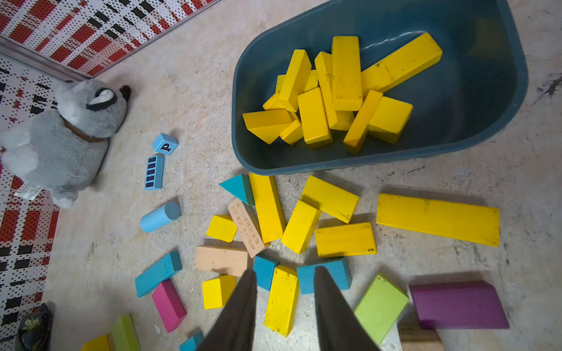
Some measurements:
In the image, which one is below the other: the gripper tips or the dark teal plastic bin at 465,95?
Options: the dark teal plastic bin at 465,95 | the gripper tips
the gripper tips
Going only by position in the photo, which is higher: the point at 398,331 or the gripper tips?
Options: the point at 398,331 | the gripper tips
the gripper tips
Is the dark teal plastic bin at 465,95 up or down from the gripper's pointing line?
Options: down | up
up
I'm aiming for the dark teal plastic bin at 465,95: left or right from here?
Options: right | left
right
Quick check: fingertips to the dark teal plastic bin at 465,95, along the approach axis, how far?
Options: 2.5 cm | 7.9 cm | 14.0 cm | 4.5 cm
14.0 cm
